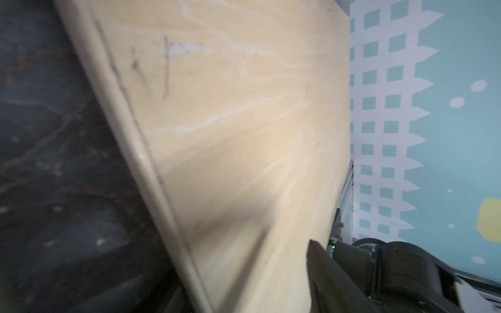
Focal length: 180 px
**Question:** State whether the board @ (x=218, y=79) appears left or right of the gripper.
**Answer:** Left.

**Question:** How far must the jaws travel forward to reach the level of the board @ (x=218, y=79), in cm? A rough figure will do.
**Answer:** 1 cm.

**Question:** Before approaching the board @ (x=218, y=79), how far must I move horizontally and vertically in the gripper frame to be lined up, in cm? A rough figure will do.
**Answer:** 1 cm to the left, 8 cm up.

